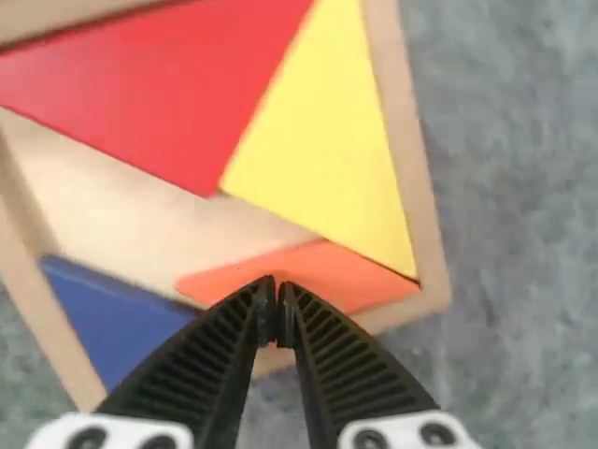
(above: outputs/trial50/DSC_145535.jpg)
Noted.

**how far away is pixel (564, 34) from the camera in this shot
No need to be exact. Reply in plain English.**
Pixel (564, 34) lies at roughly 14 cm from the camera.

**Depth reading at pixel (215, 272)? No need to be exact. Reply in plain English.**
In camera coordinates, pixel (215, 272) has a depth of 13 cm.

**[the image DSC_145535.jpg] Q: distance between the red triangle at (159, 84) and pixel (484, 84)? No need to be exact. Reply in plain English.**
Measured point to point, the red triangle at (159, 84) and pixel (484, 84) are 10 cm apart.

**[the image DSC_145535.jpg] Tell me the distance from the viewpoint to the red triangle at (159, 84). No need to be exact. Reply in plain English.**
The scene depth at the red triangle at (159, 84) is 11 cm.

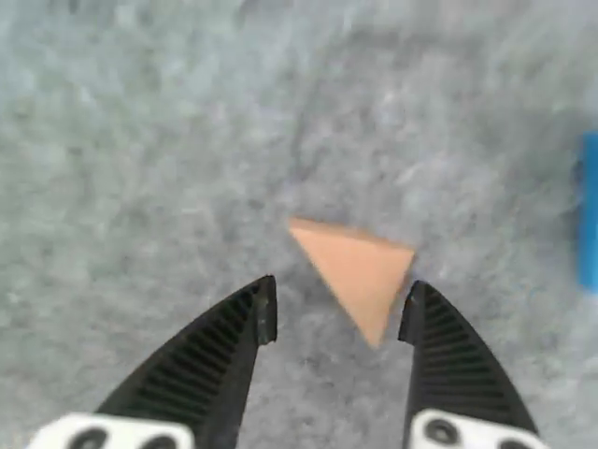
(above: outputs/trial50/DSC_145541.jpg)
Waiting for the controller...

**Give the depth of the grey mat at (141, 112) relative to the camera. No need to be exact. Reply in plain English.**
From the viewpoint of this photo, the grey mat at (141, 112) is 11 cm away.

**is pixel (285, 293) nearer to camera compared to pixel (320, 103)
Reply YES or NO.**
NO

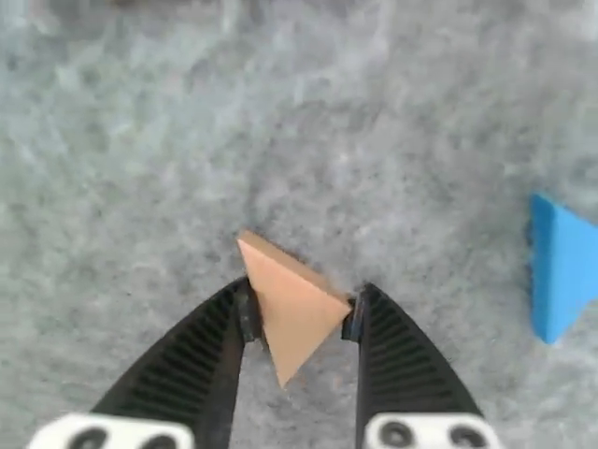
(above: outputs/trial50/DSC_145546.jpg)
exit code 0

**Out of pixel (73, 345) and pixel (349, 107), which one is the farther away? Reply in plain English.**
From the camera's viewpoint, the farther of pixel (73, 345) and pixel (349, 107) is pixel (73, 345).

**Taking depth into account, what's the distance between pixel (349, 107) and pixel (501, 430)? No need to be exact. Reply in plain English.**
Straight-line distance, pixel (349, 107) to pixel (501, 430): 13 cm.

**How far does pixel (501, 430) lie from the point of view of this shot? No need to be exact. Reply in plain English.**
The distance between the lens and pixel (501, 430) is 16 cm.

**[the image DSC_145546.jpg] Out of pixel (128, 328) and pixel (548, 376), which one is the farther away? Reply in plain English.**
Depth comparison of pixel (128, 328) and pixel (548, 376): the farther is pixel (548, 376).

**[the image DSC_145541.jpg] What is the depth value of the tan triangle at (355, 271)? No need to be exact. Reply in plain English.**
The depth of the tan triangle at (355, 271) is 12 cm.

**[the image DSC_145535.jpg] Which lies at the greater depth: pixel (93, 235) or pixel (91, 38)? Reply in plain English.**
Of pixel (93, 235) and pixel (91, 38), the one sitting further away is pixel (93, 235).

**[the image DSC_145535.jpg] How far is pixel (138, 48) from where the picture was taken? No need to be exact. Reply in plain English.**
Pixel (138, 48) appears at a camera distance of 11 cm.

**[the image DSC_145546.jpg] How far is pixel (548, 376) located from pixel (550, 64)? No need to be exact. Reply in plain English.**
The distance separating pixel (548, 376) and pixel (550, 64) is roughly 10 cm.

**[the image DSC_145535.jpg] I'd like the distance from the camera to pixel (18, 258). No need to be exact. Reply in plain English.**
Pixel (18, 258) sits 12 cm from the camera.

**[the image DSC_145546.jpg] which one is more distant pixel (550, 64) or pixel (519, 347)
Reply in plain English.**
Comparing pixel (550, 64) with pixel (519, 347), the object at greater depth is pixel (519, 347).

